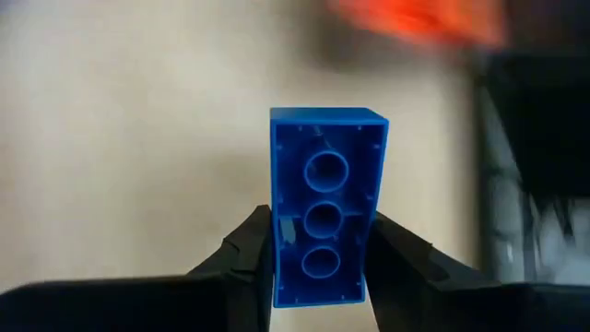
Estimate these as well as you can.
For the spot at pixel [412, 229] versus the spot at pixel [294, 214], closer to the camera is the spot at pixel [294, 214].
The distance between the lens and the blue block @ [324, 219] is 8.4 cm.
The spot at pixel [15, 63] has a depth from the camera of 15.4 cm.
